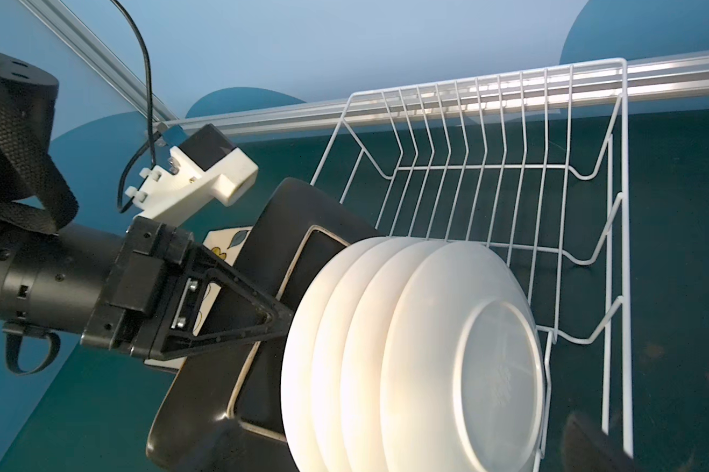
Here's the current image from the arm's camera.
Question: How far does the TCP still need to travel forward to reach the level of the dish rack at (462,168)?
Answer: approximately 42.1 centimetres

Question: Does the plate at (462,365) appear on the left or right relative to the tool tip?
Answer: right

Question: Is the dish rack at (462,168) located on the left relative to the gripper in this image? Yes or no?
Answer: no

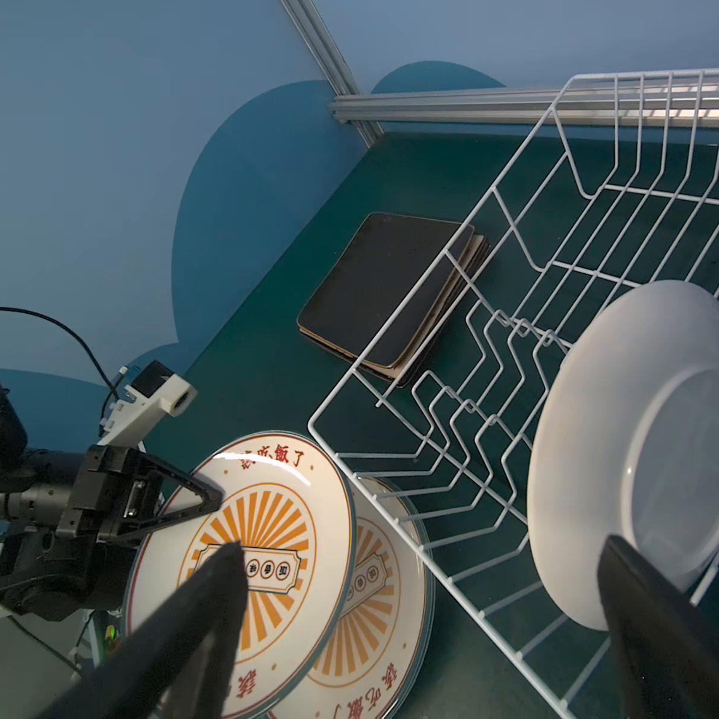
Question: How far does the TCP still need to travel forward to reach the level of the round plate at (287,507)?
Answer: approximately 16.9 centimetres

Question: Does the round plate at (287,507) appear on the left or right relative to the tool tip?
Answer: left

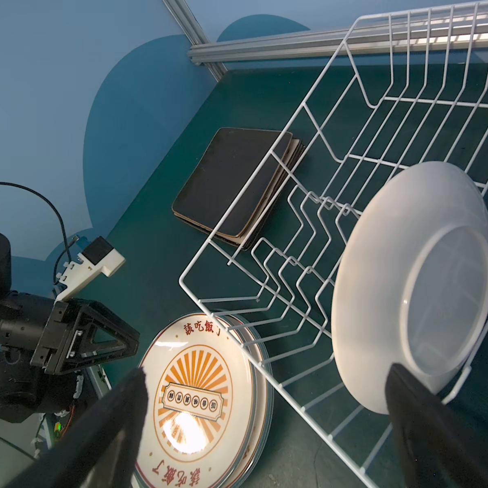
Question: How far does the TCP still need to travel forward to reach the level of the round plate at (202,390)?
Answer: approximately 18.3 centimetres

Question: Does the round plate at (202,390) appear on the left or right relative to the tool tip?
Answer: left

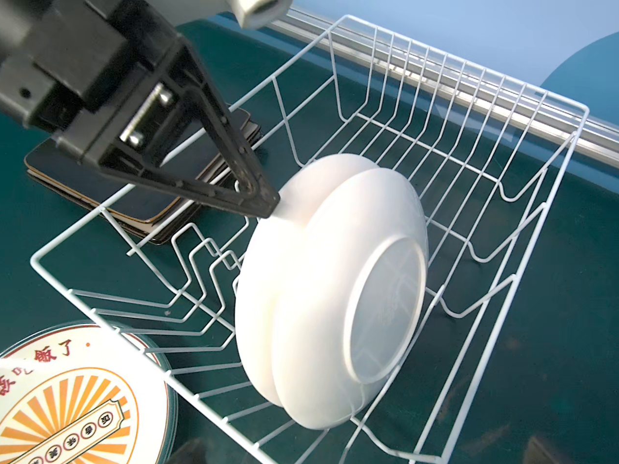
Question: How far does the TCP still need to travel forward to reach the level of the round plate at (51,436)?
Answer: approximately 13.7 centimetres

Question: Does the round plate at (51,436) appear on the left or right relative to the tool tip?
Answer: left

